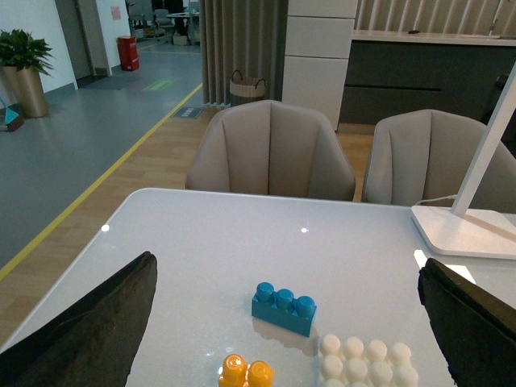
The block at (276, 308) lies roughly 399mm from the fingertips.
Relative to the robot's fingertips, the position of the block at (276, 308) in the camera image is lower.
